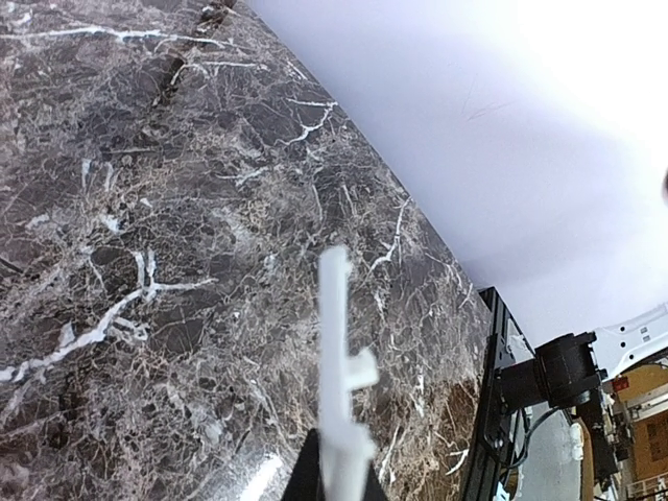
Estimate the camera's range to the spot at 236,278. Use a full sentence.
From the viewpoint of this photo, the spot at 236,278 is 0.241 m away.

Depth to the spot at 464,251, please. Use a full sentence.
The estimated depth of the spot at 464,251 from the camera is 0.599 m.

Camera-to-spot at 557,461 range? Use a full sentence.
The estimated depth of the spot at 557,461 from the camera is 0.498 m.

